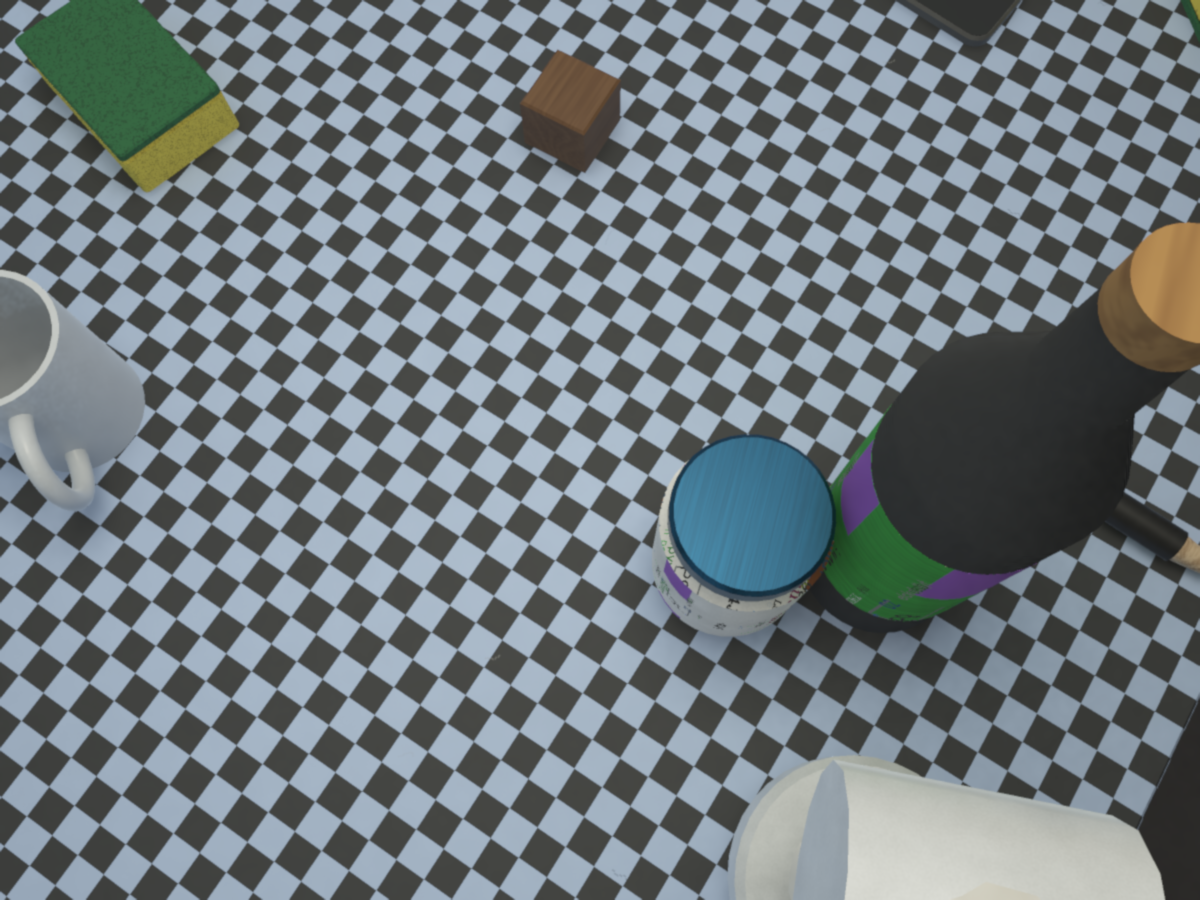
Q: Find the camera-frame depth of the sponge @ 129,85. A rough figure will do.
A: 569 millimetres
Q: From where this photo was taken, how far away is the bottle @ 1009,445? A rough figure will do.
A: 313 millimetres
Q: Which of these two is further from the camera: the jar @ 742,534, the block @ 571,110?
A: The block
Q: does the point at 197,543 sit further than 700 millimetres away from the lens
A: Nope
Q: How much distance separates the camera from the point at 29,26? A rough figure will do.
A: 625 millimetres
